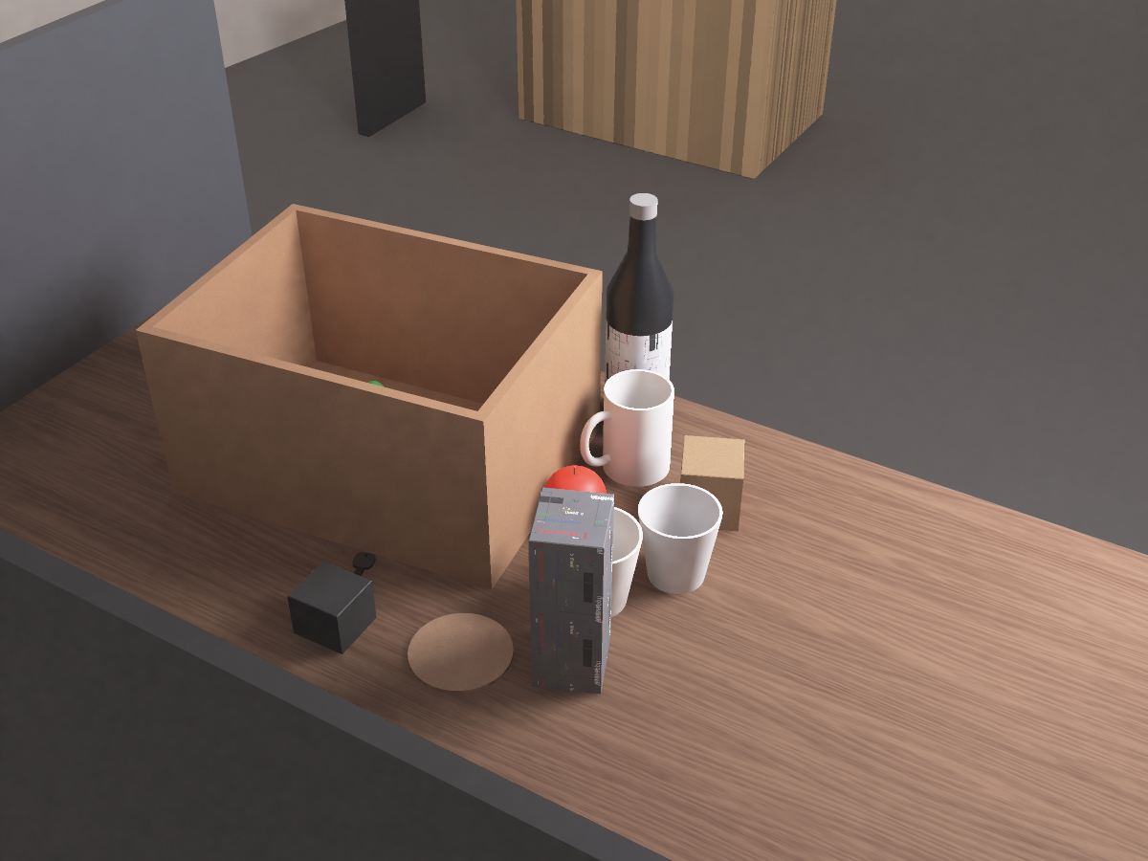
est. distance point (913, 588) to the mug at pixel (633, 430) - 0.34 m
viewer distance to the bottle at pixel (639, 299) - 1.49 m
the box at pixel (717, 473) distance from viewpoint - 1.44 m
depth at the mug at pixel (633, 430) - 1.49 m
